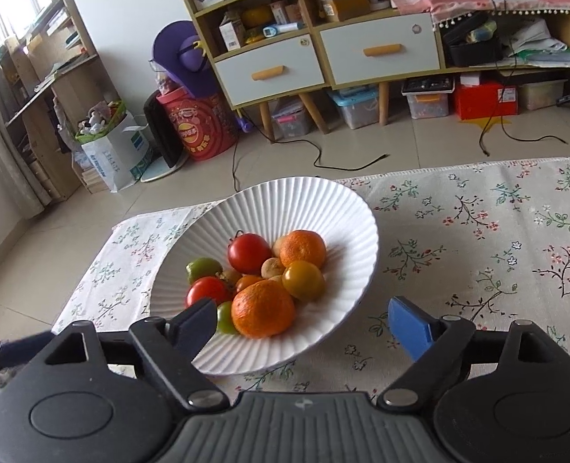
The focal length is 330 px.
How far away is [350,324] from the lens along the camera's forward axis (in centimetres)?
24.6

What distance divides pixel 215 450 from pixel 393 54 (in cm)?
110.5

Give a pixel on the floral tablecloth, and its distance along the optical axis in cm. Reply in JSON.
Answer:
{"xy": [527, 243], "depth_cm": 23.0}

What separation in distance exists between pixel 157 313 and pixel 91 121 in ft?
4.823

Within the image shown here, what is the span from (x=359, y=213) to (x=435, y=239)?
7.8 cm

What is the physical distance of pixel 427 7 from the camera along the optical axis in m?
0.762

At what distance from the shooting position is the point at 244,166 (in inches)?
48.91

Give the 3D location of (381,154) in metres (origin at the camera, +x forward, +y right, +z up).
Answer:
(1.003, 0.307, 0.246)

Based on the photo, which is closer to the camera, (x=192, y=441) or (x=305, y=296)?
(x=192, y=441)

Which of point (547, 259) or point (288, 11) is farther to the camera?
point (288, 11)

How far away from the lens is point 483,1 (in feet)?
2.249

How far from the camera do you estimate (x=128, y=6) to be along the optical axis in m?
1.142

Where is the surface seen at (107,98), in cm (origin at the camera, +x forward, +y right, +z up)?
(159.4, -103.6, 75.7)

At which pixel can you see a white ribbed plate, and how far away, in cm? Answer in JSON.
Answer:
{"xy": [349, 212], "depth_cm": 28.0}

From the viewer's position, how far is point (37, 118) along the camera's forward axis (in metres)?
1.627

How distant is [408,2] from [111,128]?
4.500 feet

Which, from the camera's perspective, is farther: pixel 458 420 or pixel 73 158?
pixel 73 158

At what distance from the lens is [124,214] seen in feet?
4.466

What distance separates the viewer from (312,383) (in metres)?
0.218
